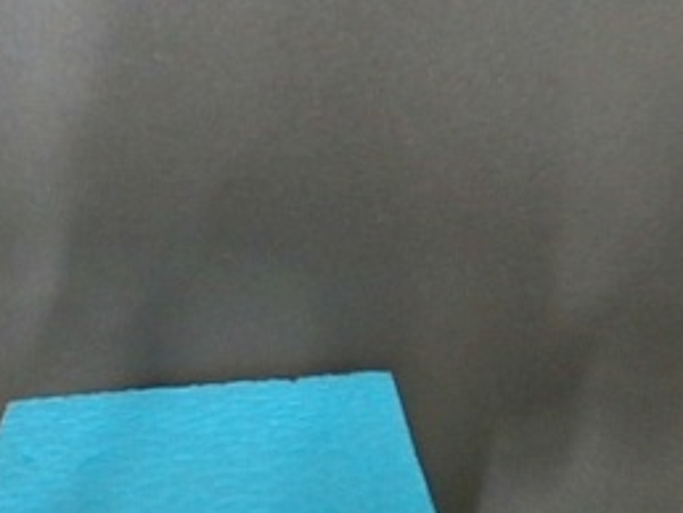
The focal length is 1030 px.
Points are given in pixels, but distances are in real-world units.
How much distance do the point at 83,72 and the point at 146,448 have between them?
2.03 inches

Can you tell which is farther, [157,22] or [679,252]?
[679,252]

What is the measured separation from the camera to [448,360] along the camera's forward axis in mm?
162

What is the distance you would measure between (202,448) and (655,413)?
0.079 metres

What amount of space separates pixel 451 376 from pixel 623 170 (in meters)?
0.041

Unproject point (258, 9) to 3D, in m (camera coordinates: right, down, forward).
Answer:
(-0.012, -0.034, 0.140)

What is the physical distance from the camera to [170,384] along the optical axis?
155mm

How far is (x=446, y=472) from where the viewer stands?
6.56 inches

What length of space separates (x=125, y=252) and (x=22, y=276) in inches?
0.60

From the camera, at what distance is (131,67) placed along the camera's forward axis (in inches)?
5.48

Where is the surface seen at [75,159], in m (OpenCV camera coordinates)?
(-0.037, -0.013, 0.142)

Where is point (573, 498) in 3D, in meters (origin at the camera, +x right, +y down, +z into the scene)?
(0.039, 0.041, 0.174)

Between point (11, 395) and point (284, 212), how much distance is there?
0.049 m

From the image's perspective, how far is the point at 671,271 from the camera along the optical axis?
0.541 feet

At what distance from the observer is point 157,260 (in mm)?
148

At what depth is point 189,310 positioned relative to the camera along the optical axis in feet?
0.497

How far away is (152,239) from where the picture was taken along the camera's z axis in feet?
0.483

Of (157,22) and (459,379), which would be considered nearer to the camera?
(157,22)

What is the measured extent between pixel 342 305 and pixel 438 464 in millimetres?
32

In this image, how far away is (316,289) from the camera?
15.4 centimetres

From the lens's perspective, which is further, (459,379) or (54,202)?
(459,379)
